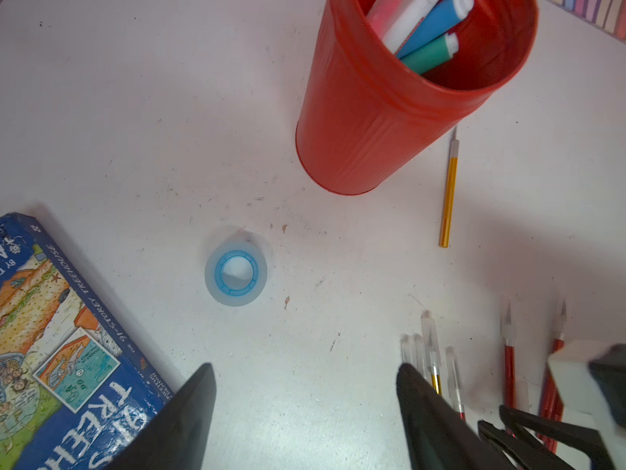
Looking at this photo, what's the depth of the surface at (257, 440)?
Roughly 216mm.

Of the surface at (550, 54) and the surface at (255, 130), which is a longer way from the camera?
The surface at (550, 54).

Tell me the distance from the camera to the surface at (130, 251).
Roughly 215mm.

In three-dimensional space, how far apart are the surface at (255, 130) and the surface at (130, 251)?
Roughly 150mm.

